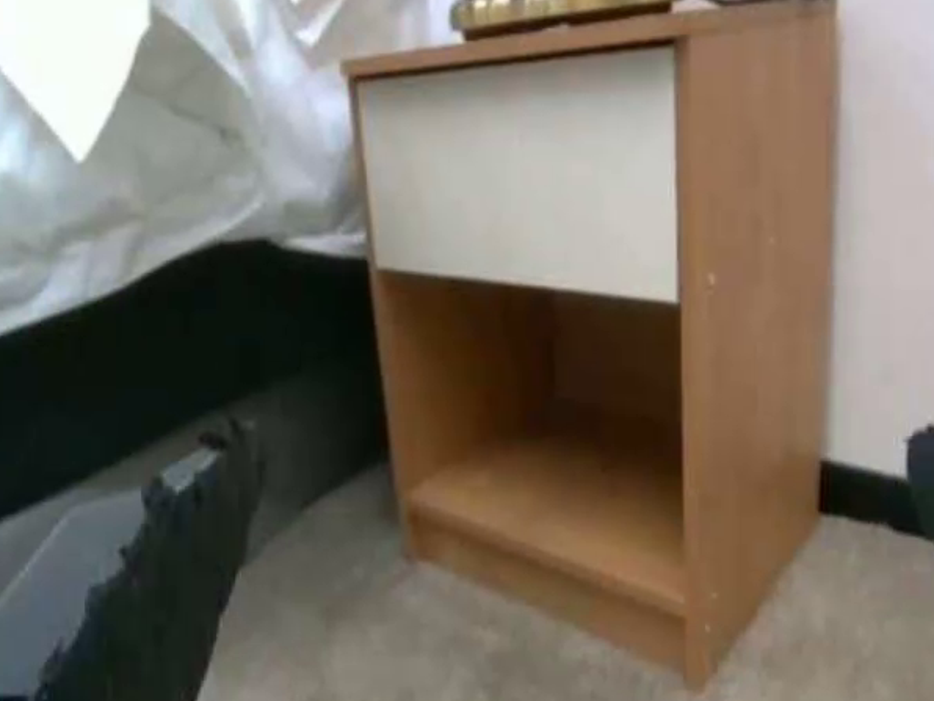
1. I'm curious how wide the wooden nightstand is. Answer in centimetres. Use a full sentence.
The real width of the wooden nightstand is roughly 49.4 cm.
